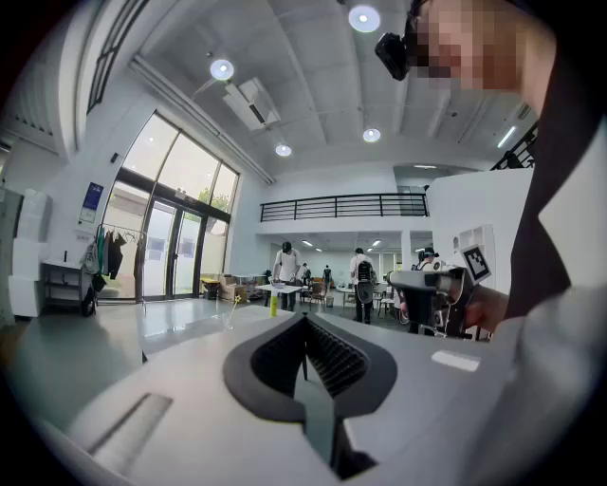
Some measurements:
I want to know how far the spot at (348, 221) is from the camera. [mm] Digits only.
4469

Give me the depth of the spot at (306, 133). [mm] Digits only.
4612

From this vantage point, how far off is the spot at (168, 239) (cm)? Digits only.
269.9

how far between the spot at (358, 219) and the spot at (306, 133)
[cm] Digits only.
373.9

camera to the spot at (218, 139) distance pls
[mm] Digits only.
3357

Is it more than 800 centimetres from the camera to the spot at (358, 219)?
no

